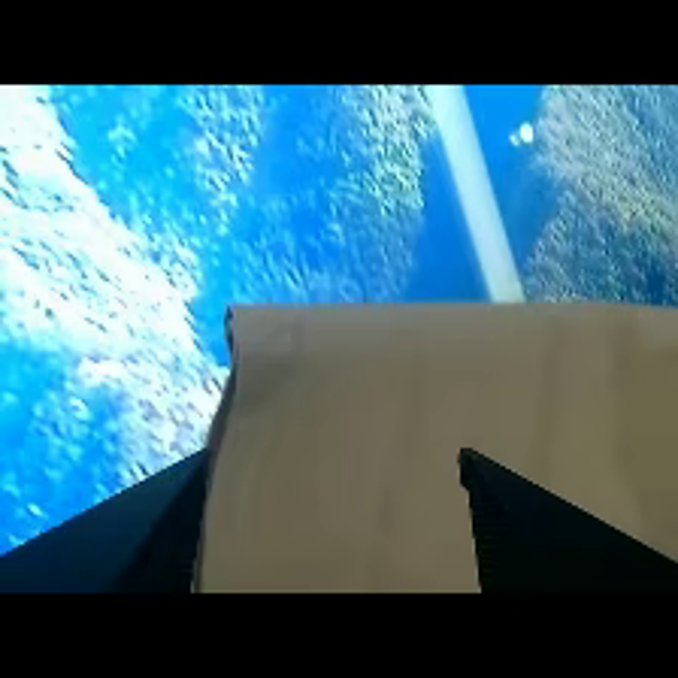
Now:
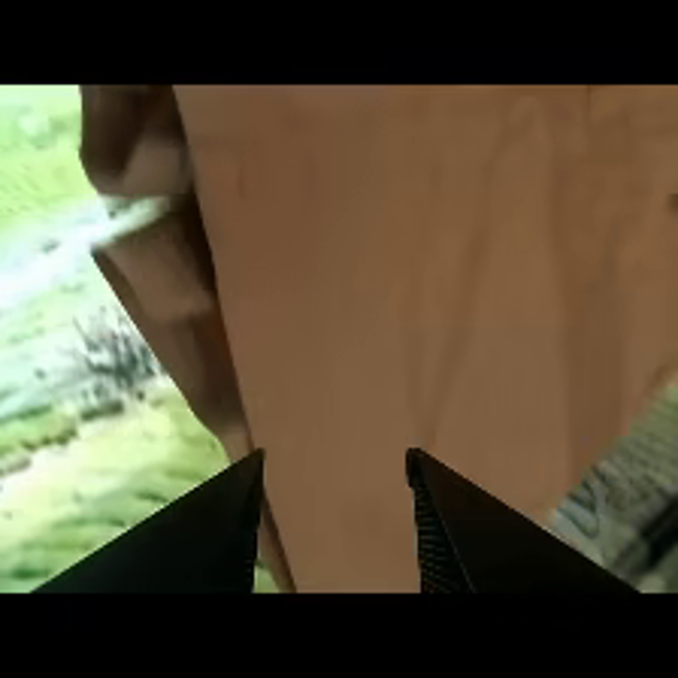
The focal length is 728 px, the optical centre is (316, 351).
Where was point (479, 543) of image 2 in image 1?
on the gripper
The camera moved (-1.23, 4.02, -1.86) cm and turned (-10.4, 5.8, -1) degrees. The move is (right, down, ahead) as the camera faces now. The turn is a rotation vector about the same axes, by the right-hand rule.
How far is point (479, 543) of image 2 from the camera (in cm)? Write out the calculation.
Match in image 1: it moves with the camera, so can't triangulate
Depth ≈ 12.4 cm
